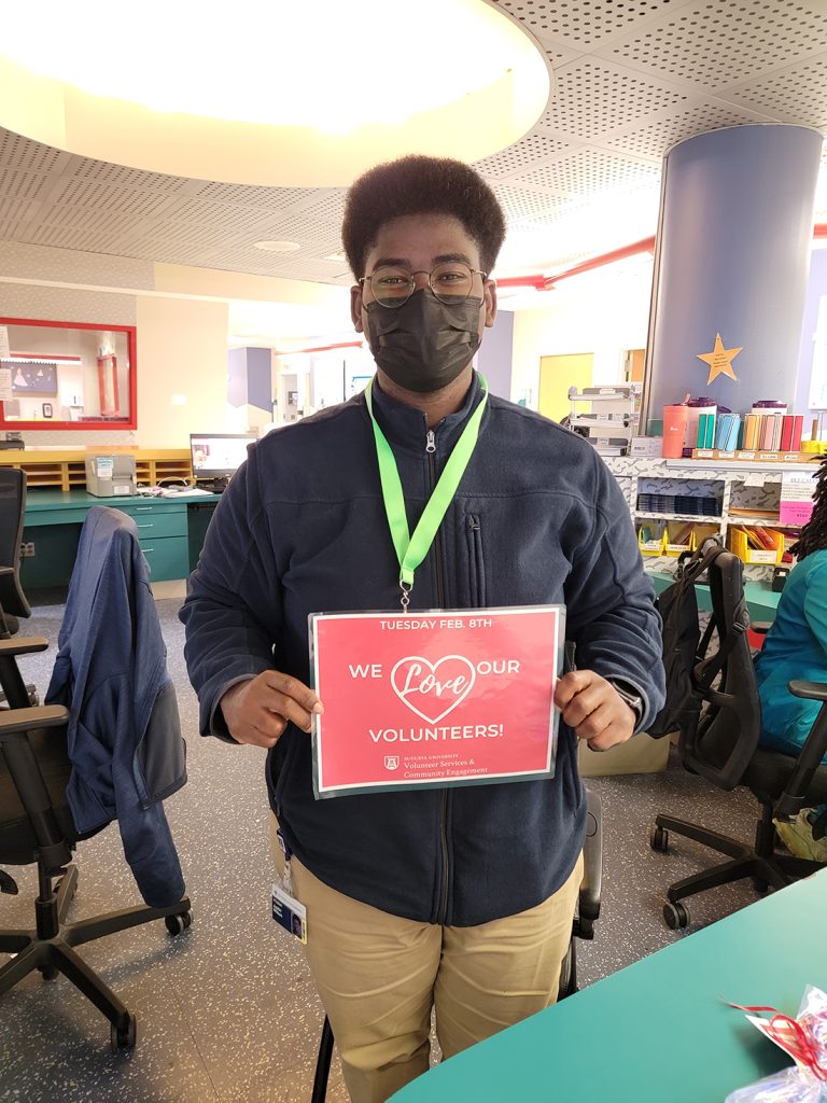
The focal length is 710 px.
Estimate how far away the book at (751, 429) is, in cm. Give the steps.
Opposite edges: (753, 413), (749, 451)
True size: about 17.5 cm
Apparent size = sqrt((753 - 749)^2 + (451 - 413)^2) = 38 px
Depth = focal length * true size / apparent size = 710 * 17.5 / 38 = 327.0 cm
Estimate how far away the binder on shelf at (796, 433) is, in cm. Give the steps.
Opposite edges: (797, 415), (795, 452)
True size: about 16.7 cm
Apparent size = sqrt((797 - 795)^2 + (452 - 415)^2) = 37 px
Depth = focal length * true size / apparent size = 710 * 16.7 / 37 = 320.5 cm
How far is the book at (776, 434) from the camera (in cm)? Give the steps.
Opposite edges: (778, 413), (776, 451)
True size: about 17.6 cm
Apparent size = sqrt((778 - 776)^2 + (451 - 413)^2) = 38 px
Depth = focal length * true size / apparent size = 710 * 17.6 / 38 = 328.8 cm
